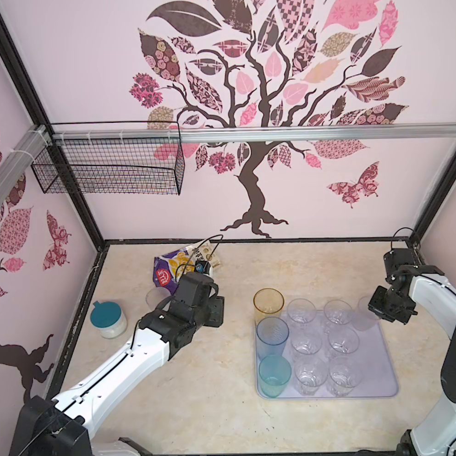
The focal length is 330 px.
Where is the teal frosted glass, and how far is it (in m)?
(274, 371), 0.897 m
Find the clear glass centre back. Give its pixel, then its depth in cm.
(345, 377), 89.3 cm
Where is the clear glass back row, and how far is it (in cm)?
(340, 344), 95.6 cm
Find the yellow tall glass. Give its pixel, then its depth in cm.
(270, 303), 90.5 cm
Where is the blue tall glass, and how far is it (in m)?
(269, 341), 0.817 m
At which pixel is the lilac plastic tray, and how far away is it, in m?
(321, 354), 0.949 m
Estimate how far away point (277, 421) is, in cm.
84.2
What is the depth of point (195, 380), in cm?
90.4
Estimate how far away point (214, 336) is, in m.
0.990
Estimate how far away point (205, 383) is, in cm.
90.0
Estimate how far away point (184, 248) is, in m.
1.192
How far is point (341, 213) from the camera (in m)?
1.192
